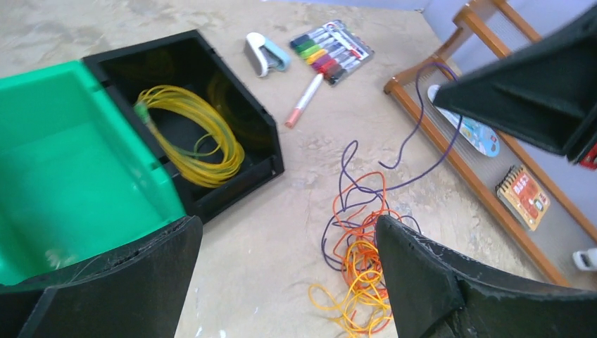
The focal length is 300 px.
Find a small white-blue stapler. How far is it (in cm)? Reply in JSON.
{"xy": [266, 56], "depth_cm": 43.4}
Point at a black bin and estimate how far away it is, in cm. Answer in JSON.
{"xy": [174, 60], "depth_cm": 33.4}
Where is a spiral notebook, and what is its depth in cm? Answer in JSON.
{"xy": [523, 197], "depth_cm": 49.2}
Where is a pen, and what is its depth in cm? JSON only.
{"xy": [297, 112], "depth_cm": 42.3}
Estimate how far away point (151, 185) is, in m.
0.261
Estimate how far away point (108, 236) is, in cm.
28.0
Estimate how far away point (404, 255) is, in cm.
10.8
